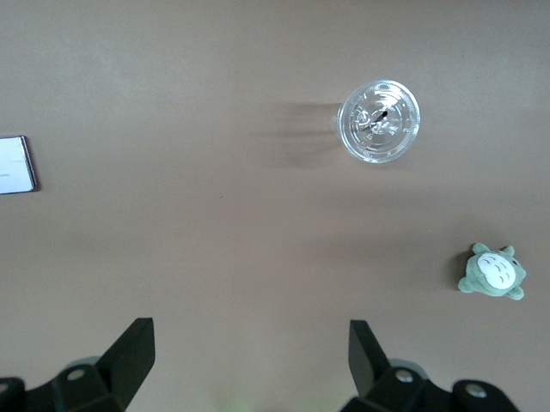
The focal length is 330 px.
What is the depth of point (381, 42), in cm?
50.8
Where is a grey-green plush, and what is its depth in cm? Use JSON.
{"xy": [491, 271], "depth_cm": 54.7}
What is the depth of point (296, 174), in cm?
55.2
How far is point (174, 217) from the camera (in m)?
0.560
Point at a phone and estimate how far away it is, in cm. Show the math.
Pixel: (17, 166)
Endpoints: (19, 136), (19, 192)
Span in the image = 192 - 136 = 56 px
Physical span: about 8.8 cm
Depth = focal length * physical span / span in the image = 330 * 8.8 / 56 = 51.9 cm
